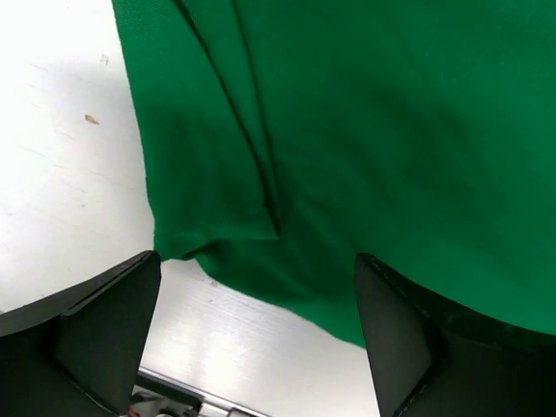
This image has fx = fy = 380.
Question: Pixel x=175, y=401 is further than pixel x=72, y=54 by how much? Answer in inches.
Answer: Around 6.1 inches.

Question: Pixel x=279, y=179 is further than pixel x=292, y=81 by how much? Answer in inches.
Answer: Around 1.1 inches.

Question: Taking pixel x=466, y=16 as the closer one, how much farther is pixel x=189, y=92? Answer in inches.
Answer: Around 1.3 inches.

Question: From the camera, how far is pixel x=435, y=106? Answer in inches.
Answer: Around 5.1 inches.

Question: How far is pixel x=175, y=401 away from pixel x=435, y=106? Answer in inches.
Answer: Around 11.5 inches.

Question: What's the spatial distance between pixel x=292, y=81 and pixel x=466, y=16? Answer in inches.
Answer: Around 2.2 inches.

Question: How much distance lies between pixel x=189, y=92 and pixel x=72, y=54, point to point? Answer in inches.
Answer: Around 1.9 inches.

